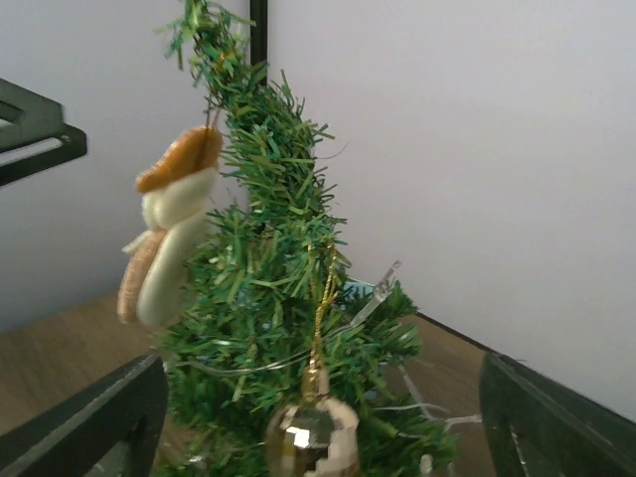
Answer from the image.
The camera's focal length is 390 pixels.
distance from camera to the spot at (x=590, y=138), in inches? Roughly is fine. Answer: 21
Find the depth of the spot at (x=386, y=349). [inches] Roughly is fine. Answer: 9
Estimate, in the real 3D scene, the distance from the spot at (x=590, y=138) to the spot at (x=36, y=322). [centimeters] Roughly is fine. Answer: 93
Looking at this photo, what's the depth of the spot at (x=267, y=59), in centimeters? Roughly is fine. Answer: 89
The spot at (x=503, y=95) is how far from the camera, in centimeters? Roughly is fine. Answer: 58
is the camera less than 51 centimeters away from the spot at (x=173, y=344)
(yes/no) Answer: yes
